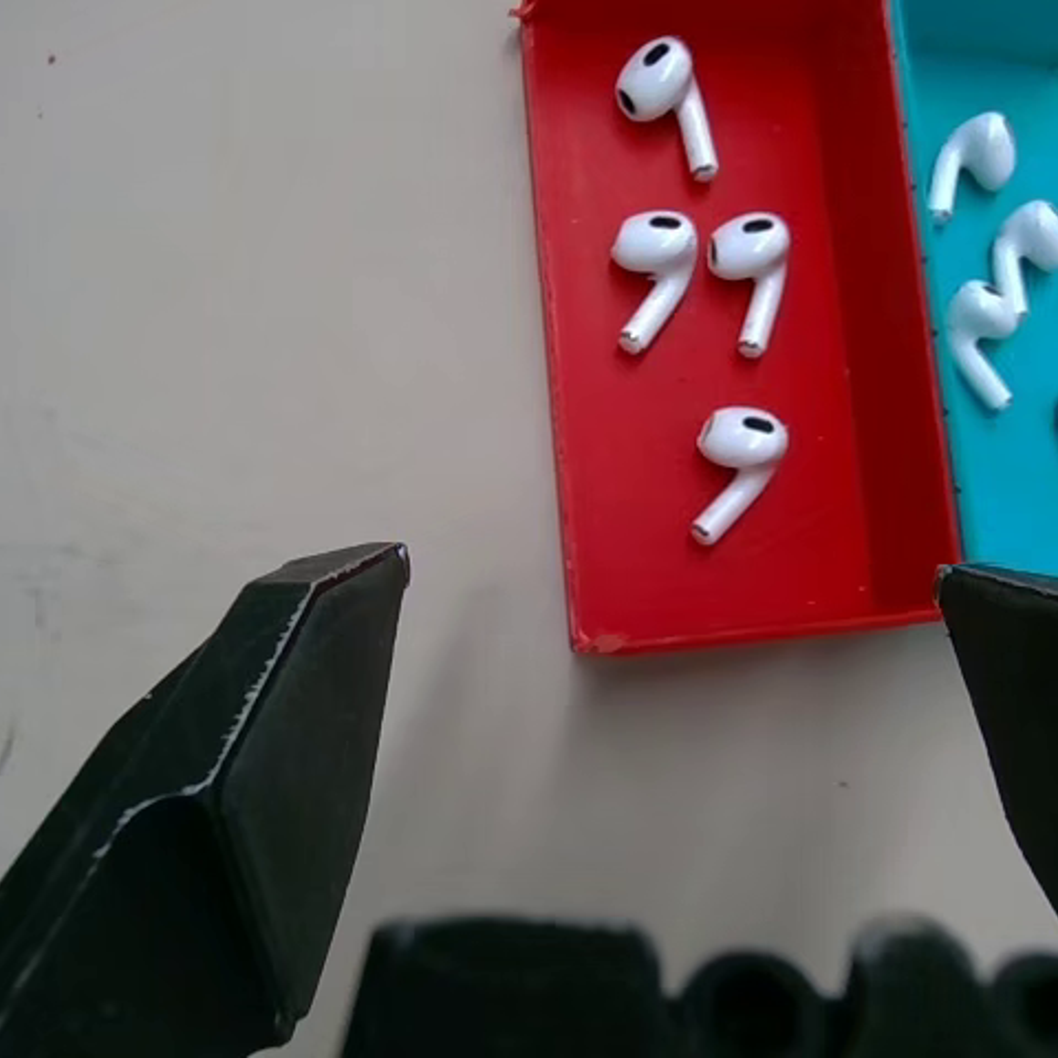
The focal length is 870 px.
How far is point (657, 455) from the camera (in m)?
0.19
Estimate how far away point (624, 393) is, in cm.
18.9
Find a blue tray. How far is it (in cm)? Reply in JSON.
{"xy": [970, 56], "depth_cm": 22.6}
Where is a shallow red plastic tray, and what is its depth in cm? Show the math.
Position in the image: (838, 549)
Edge pixels: (547, 329), (922, 297)
Size in the image = √((922 − 547)² + (329 − 297)²) = 376 px
Actual size ≈ 7.9 cm
Distance from the camera = focal length × actual size ÷ size in the image = 870 × 7.9 ÷ 376 = 18.3 cm
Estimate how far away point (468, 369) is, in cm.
18.5
